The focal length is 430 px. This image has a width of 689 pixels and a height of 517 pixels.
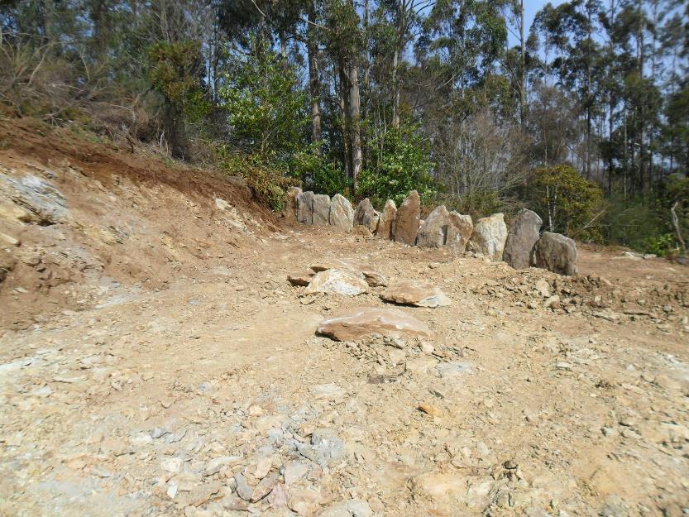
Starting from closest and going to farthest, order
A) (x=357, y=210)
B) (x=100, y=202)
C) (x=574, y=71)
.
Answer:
(x=100, y=202) → (x=357, y=210) → (x=574, y=71)

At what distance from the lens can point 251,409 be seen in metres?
2.52

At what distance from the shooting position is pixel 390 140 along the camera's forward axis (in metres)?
10.9

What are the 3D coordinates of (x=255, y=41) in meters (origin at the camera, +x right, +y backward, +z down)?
(-2.32, -11.19, -5.63)

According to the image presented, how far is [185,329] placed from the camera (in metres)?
3.64

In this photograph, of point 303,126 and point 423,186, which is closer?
point 423,186

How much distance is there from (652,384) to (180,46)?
9.35m

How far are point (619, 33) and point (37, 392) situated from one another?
27.5 meters

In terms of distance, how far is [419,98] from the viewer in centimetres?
1780

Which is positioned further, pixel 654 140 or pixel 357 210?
pixel 654 140

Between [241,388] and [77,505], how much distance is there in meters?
1.07

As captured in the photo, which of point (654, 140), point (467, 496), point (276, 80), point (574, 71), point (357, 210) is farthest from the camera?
point (574, 71)

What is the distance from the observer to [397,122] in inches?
464

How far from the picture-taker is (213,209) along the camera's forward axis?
22.8 ft

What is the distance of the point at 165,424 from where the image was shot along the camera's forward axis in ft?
7.73

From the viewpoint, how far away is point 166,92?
8.13m

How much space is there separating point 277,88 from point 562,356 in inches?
351

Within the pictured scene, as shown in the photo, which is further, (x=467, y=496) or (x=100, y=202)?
(x=100, y=202)

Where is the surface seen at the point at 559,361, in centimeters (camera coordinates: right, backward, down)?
(159, -318, 76)

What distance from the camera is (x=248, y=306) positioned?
424cm

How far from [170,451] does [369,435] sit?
1.03 meters

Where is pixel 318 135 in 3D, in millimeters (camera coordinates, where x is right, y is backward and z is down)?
(-811, -13188, -3777)

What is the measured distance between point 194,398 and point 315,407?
0.74m
